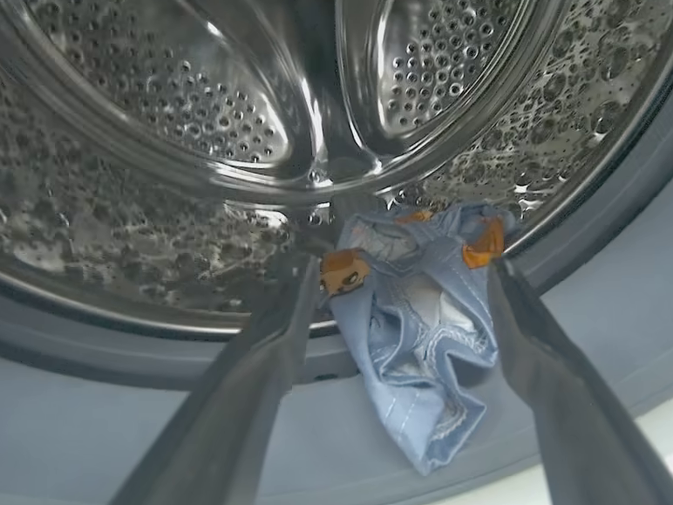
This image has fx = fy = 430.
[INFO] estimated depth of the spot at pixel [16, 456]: 17 cm
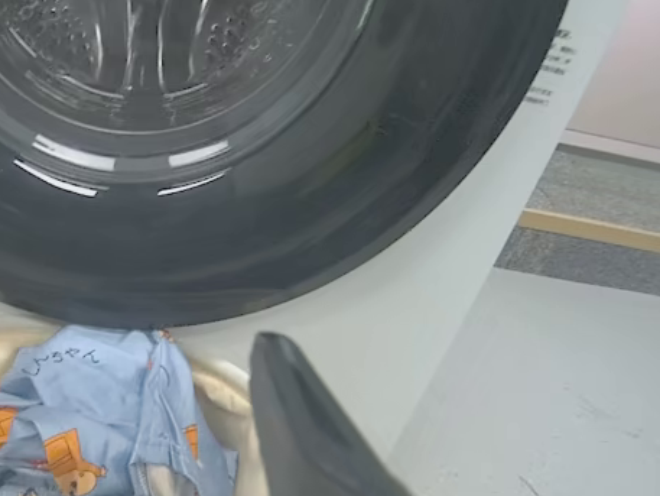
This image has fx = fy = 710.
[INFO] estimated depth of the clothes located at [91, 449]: 42 cm
